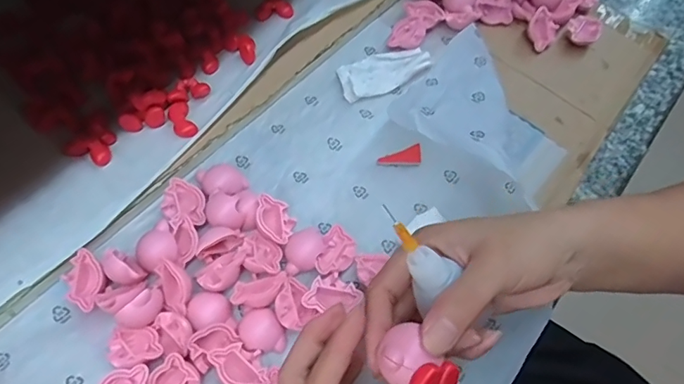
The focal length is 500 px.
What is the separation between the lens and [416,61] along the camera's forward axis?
0.426 m

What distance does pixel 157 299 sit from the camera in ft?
0.984

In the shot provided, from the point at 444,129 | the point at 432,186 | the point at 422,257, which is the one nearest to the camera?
the point at 422,257

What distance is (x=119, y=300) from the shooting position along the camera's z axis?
298 millimetres

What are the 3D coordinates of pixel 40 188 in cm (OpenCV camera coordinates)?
(-20.4, -0.2, 33.9)

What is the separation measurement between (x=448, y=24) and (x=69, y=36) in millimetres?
315

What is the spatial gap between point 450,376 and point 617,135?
0.304 metres

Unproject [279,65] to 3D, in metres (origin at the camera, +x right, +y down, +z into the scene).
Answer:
(-0.049, -0.100, 0.393)

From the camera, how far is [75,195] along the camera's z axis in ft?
1.104

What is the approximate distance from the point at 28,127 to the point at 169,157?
10.3 cm

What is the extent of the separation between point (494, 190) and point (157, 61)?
273 millimetres

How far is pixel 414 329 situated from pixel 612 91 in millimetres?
333

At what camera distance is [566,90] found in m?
0.430

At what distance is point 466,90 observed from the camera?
1.196 ft

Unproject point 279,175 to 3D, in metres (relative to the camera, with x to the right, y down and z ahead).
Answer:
(-0.047, -0.012, 0.372)

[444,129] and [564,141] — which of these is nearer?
[444,129]

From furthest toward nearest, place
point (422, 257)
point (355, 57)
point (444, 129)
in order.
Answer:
1. point (355, 57)
2. point (444, 129)
3. point (422, 257)

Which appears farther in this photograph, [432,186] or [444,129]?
[432,186]

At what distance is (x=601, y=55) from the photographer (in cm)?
45.4

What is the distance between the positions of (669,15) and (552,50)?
0.526 ft

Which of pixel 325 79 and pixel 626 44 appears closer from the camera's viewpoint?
pixel 325 79

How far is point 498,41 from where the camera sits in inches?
17.82

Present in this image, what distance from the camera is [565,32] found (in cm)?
45.1
